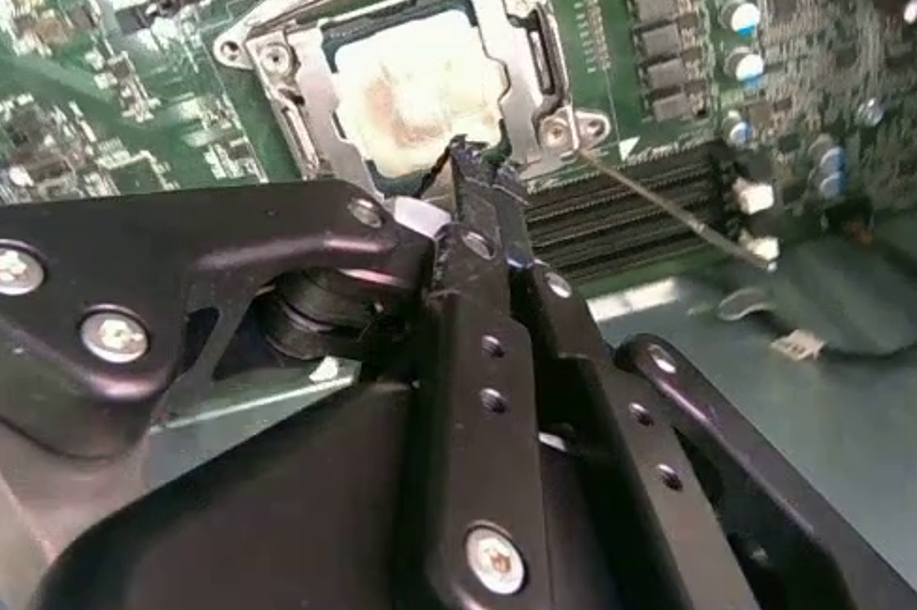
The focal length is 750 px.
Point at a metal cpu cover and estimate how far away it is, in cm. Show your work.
Pixel: (373, 83)
Opposite edges: (277, 113), (558, 43)
Size in pixels = sqrt((558 - 277)^2 + (113 - 43)^2) = 290 px
True size: about 8.2 cm
Depth = focal length * true size / size in pixels = 750 * 8.2 / 290 = 21.2 cm
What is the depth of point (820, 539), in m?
0.090
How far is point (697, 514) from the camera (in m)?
0.079
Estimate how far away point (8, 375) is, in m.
0.065
